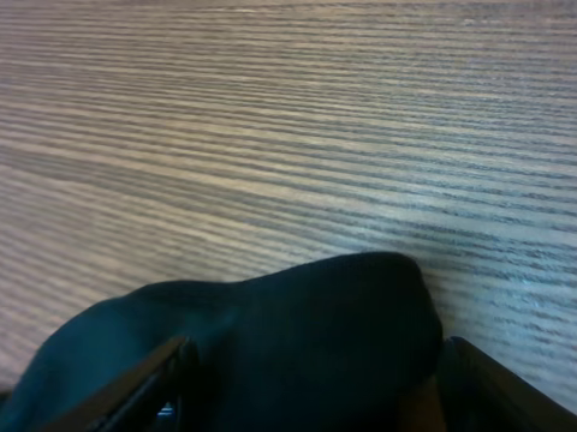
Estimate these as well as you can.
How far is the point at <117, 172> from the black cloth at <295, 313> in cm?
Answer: 10.6
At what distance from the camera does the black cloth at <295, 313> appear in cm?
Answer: 10.7
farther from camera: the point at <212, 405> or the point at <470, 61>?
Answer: point at <470, 61>
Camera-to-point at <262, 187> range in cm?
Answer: 14.4
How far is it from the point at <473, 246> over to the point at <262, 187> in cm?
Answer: 7.4
